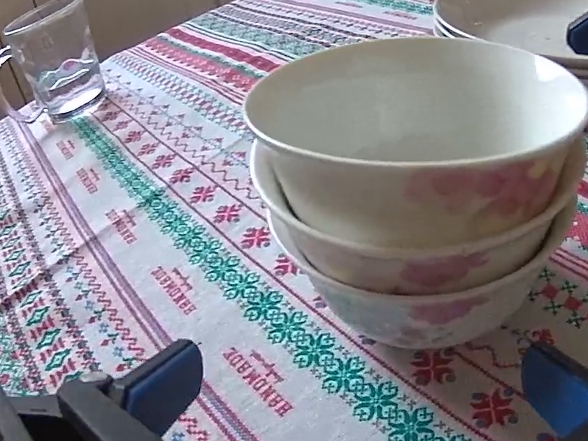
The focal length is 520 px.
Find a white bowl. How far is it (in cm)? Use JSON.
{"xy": [409, 142], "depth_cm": 21.3}
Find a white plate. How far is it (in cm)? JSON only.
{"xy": [517, 10], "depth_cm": 39.5}
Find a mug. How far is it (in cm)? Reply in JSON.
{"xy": [52, 48], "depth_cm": 36.0}
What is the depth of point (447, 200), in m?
0.12
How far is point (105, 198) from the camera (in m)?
0.30
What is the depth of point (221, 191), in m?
0.29
